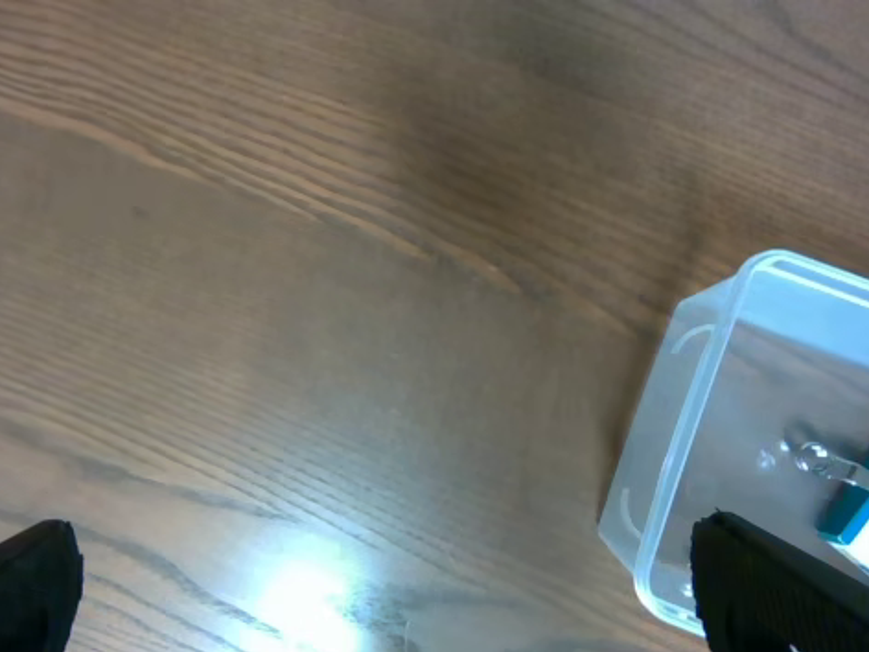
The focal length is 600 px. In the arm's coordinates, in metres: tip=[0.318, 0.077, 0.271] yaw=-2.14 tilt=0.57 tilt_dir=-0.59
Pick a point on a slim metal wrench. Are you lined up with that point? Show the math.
Slim metal wrench: at (816, 461)
Spot straight below the gripper: (397, 435)
Gap right in the image ≈ 0.264 m
Gap up in the image ≈ -0.013 m
Image right, in the arm's axes = (cos(yaw), sin(yaw)) = (cos(-2.14), sin(-2.14)) = (-0.539, -0.842)
Image up, in the arm's axes = (-sin(yaw), cos(yaw)) = (0.842, -0.539)
Move = gap right × image right + gap up × image up = 0.264 × (-0.539, -0.842) + (-0.013) × (0.842, -0.539) = (-0.153, -0.215) m
Target = tip + move = (0.318, 0.077) + (-0.153, -0.215) = (0.165, -0.138) m
Distance to move = √((-0.153)² + (-0.215)²) = 0.264 m
Lined up (within 0.02 m)? 0.264 ≥ 0.02, so no
